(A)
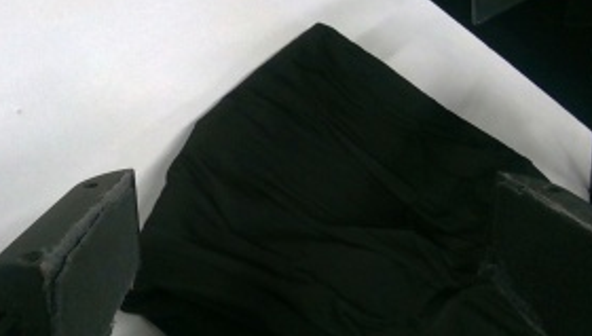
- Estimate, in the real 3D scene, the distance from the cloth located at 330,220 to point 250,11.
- Around 0.147 m.
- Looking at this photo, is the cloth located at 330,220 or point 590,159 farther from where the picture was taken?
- Point 590,159 is the farther one.
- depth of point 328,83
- About 0.261 m from the camera.
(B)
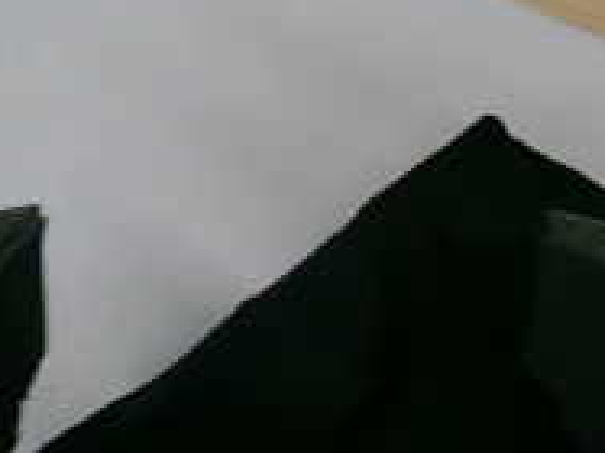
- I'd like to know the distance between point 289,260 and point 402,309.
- It's about 0.039 m.
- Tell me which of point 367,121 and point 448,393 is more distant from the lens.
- point 367,121
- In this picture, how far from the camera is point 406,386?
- The depth is 0.096 m.
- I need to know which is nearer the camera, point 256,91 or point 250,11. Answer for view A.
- That's point 256,91.
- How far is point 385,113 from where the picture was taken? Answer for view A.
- Its depth is about 0.272 m.
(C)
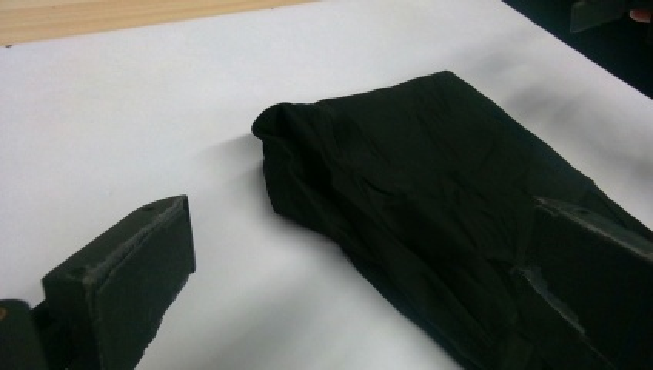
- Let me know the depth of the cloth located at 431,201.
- It's about 0.214 m away.
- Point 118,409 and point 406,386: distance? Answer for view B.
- Roughly 0.048 m in a straight line.
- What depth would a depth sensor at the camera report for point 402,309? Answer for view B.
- 0.101 m from the camera.
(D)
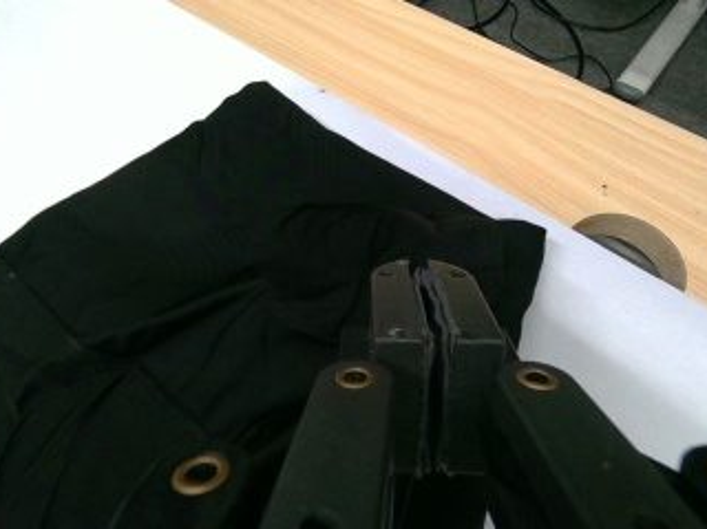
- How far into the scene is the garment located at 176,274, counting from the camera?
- It's roughly 0.163 m from the lens.
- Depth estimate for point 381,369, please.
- It's 0.072 m away.
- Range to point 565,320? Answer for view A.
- Depth: 0.073 m.
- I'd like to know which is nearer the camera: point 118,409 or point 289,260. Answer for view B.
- Point 118,409, it seems.
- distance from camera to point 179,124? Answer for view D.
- I'd say 0.219 m.
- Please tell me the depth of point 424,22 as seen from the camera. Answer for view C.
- The camera is 0.392 m from point 424,22.
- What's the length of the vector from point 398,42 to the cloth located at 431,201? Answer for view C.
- approx 0.206 m
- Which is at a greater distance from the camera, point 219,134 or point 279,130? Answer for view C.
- It would be point 219,134.
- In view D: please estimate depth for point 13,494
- It's roughly 0.143 m from the lens.
